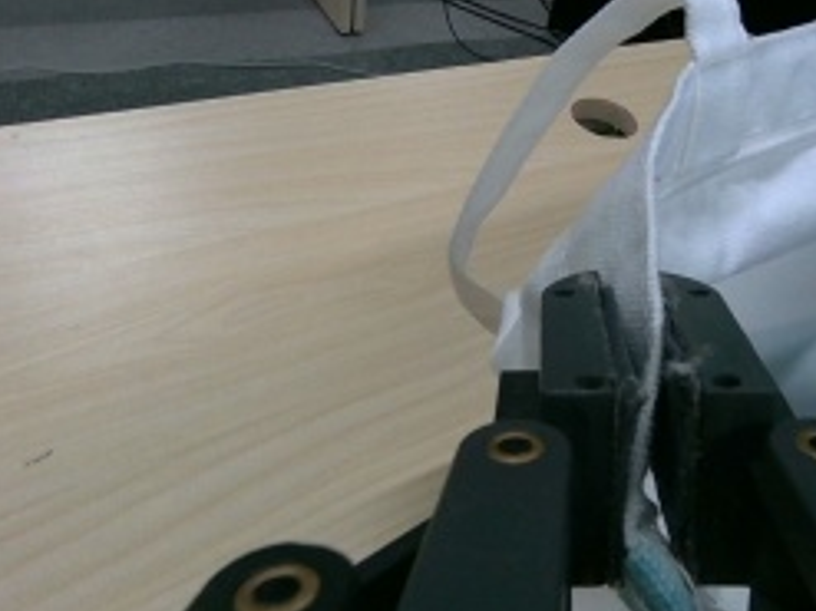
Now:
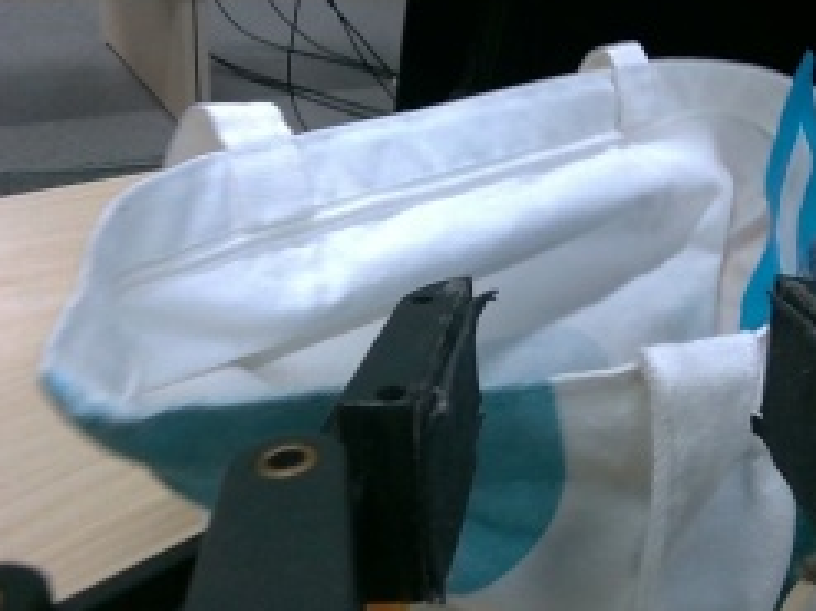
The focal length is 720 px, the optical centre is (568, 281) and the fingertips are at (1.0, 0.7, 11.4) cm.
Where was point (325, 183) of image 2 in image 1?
[749, 113]
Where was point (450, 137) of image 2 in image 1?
out of view
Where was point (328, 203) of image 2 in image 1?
[746, 140]
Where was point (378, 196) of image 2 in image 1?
[782, 135]
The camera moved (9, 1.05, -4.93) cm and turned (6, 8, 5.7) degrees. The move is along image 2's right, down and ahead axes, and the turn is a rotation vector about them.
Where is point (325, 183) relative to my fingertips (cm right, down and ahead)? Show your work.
Match in image 1: (749, 113)
Lens distortion: small
Without the rotation = (749, 113) rotated by (-6, -8, -5.7) degrees = (630, 182)
Parallax in x = 630 - 325 = 305 px
Pixels from centre = 630 - 568 = 62 px
Depth = (focal length * move right - pixels from centre * move ahead) / parallax = (720 * 9 - 62 * (-4.93)) / 305 = (6480 - (-305.66)) / 305 = 6785.66 / 305 = 22.2 cm
Right of the camera = (x - centre x) * depth / focal length = (325 - 568) * 22.2 / 720 = -7.5 cm
Down from the camera = (y - centre y) * depth / focal length = (183 - 281) * 22.2 / 720 = -3.0 cm
From the fingertips = (right, down, depth) - fingertips = (-7.5, -3.0, 22.2) - (1.0, 0.7, 11.4) = (-8.5, -3.7, 10.8) cm
Between the fingers? no
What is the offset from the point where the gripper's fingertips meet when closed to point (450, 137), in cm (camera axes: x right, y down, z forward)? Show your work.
Match in image 1: out of view, so can't triangulate
Depth ~ 25.8 cm
Right of the camera = (x - centre x) * depth / focal length = (450 - 568) * 25.8 / 720 = -4.2 cm
Down from the camera = (y - centre y) * depth / focal length = (137 - 281) * 25.8 / 720 = -5.2 cm
From the fingertips = (right, down, depth) - fingertips = (-4.2, -5.2, 25.8) - (1.0, 0.7, 11.4) = (-5.2, -5.9, 14.4) cm
Between the fingers? no
